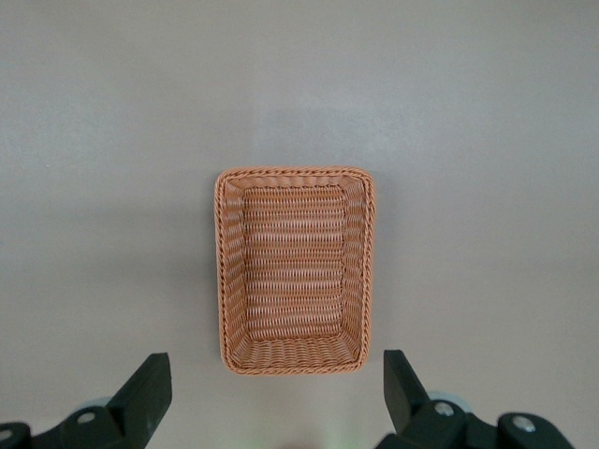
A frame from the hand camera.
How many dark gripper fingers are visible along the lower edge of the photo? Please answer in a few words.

Two gripper fingers.

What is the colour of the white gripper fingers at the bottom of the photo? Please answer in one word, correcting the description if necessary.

Black

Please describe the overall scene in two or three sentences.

An empty, rectangular woven basket in an orange-brown colour rests on a plain, light grey surface. Two black gripper fingers extend into view from the lower left and lower right corners.

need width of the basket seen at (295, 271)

9.5 inches

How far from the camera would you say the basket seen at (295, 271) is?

24.7 inches

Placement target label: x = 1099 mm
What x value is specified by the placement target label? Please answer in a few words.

1099 mm

